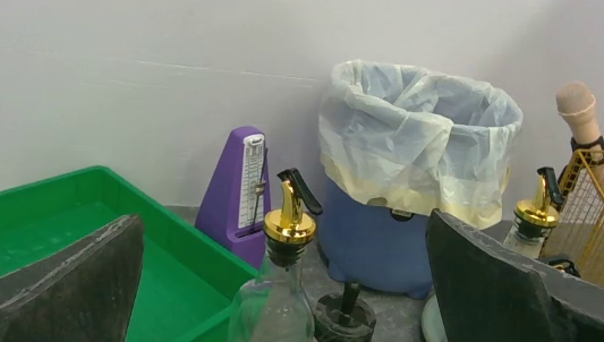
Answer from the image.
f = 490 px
Camera-to-surface at column 467, row 330 range? Tell me briefly.

Roughly 12 centimetres.

If you stretched a string from the surface at column 260, row 126 straight to the surface at column 42, row 231, how long would it be? Tell me briefly.

Close to 35 centimetres.

Which is farther from the spot the photo was taken from, the surface at column 260, row 126 or the surface at column 442, row 128? Tell me briefly.

The surface at column 260, row 126.

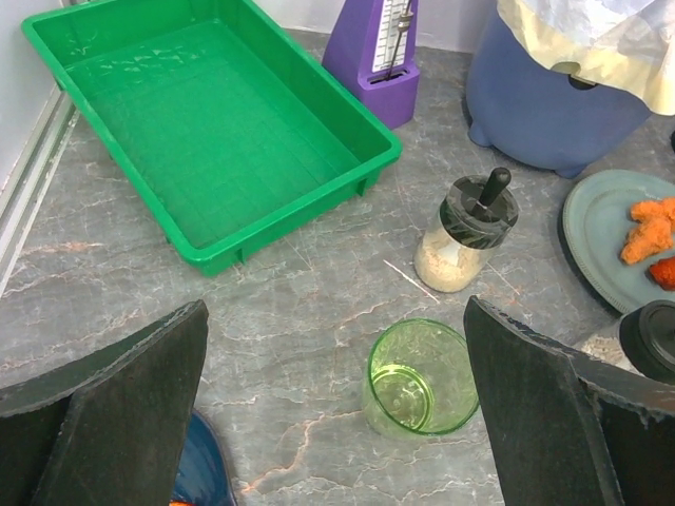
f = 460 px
Camera-to-surface at column 331, row 430 range? Tell me briefly.

Roughly 38 centimetres.

If you stretched a string from the surface at column 331, row 430 straight to the surface at column 329, row 203, how long would it be? Tell me briefly.

Close to 22 centimetres.

Which is farther from the spot the photo was taken from, the surface at column 359, row 330 or the surface at column 101, row 429? Tell me briefly.

The surface at column 359, row 330.

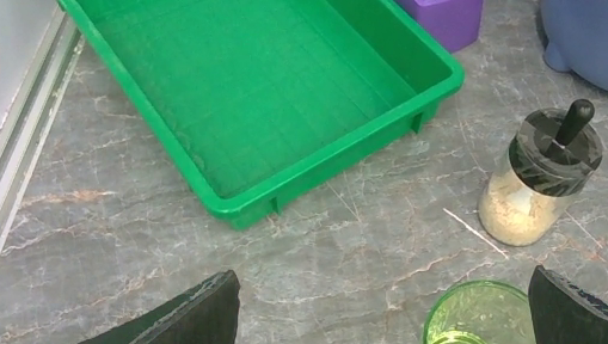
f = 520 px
Camera-to-surface at column 72, row 122 range? Tell me briefly.

Roughly 49 centimetres.

If you stretched a string from the surface at column 72, row 122 straight to the surface at column 202, row 220, how long would it be? Tell me briefly.

Close to 16 centimetres.

